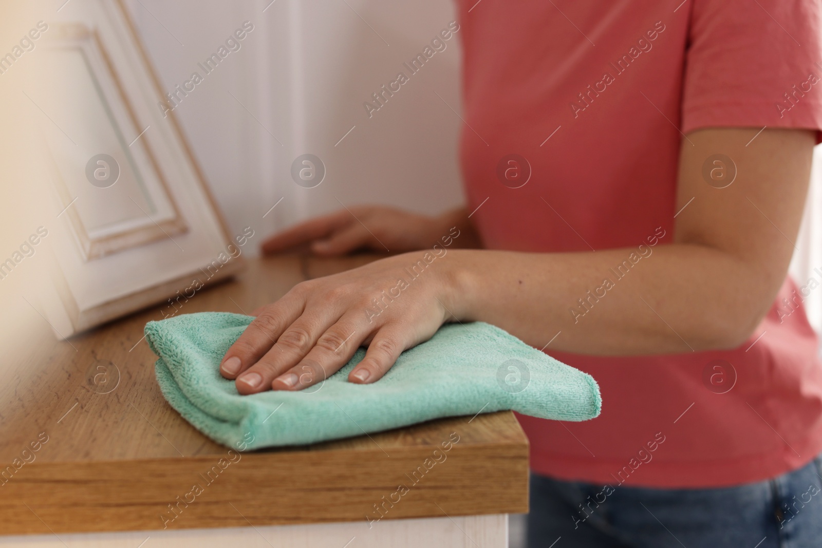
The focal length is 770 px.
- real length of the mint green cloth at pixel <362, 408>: 31 cm
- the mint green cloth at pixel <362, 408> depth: 51 cm
